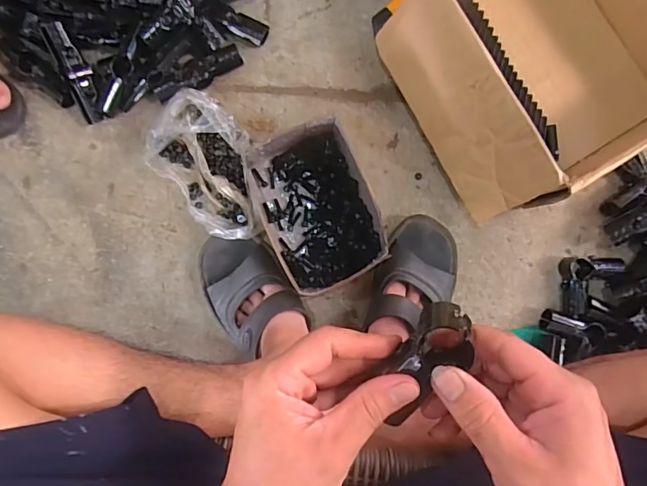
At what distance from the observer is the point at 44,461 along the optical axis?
31.8 centimetres

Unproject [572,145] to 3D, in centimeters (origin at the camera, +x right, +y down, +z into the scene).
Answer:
(36.5, -14.2, 69.1)

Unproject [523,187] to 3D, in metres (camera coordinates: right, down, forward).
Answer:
(0.255, -0.071, 0.601)

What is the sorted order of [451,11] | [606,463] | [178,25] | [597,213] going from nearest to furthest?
[606,463] → [451,11] → [178,25] → [597,213]

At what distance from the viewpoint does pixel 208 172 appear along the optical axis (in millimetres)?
657

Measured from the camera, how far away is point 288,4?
2.334 feet

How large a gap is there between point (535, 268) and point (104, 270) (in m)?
0.616

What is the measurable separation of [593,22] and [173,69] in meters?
0.636

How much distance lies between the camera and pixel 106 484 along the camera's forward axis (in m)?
0.324

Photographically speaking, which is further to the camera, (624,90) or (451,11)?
(624,90)

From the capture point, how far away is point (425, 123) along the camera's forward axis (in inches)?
25.98

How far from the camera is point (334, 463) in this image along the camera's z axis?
262mm

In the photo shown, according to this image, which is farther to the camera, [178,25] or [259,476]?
[178,25]

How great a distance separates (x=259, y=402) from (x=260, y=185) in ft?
1.446

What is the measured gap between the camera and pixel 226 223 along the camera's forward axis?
0.646m

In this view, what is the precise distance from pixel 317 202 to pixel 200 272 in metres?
0.190

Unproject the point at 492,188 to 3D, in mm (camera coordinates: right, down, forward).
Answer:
(226, -73, 631)

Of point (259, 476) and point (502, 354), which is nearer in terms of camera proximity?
point (259, 476)

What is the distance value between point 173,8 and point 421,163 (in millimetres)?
404

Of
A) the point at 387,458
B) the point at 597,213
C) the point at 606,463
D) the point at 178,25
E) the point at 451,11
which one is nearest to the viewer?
the point at 606,463

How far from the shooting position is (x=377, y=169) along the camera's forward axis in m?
0.694

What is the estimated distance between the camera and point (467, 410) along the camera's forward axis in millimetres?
266

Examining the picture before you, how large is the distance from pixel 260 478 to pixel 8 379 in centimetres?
21.4
